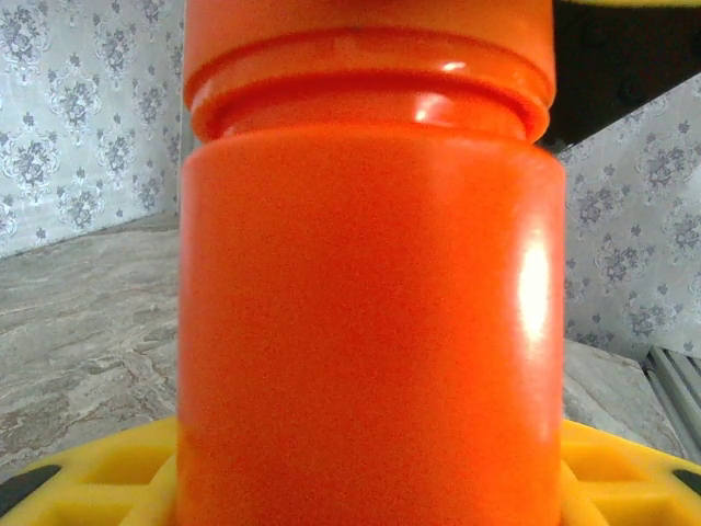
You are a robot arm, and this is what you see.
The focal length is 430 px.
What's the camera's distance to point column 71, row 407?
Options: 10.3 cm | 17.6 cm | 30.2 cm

30.2 cm

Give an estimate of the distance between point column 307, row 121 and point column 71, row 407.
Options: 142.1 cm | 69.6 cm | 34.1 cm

34.1 cm

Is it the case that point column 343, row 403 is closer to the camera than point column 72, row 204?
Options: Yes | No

Yes

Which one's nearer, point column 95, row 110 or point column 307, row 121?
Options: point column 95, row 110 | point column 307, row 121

point column 307, row 121

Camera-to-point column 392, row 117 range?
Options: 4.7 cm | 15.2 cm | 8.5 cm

4.7 cm

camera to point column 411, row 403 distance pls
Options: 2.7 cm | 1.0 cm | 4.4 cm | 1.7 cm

4.4 cm

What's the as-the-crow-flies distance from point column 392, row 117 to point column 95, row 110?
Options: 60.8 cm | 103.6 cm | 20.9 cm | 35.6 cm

60.8 cm

